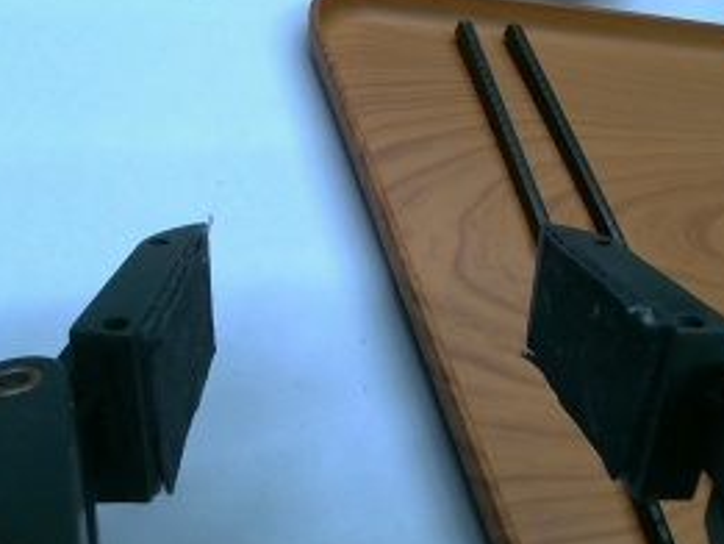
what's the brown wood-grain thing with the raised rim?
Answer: A tray
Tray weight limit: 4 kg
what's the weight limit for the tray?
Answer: The tray's weight limit is 4 kg.
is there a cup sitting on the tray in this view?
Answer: No, no cup in view.
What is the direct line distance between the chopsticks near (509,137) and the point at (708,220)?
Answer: about 87 mm
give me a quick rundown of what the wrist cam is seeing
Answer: A wood-grain tray with a raised rim sits on a pale bluish-white surface, taking up the right side of the view. Two long dark sticks that look like chopsticks lie side by side on it. The gripper's two black fingers are open in the foreground, with the right one partly covering the sticks.
